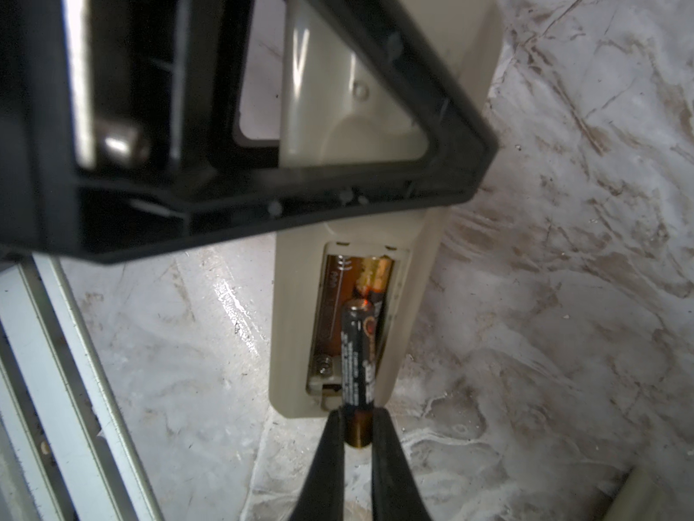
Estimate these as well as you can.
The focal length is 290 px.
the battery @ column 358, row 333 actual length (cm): 4.5
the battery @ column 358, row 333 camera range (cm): 8.6
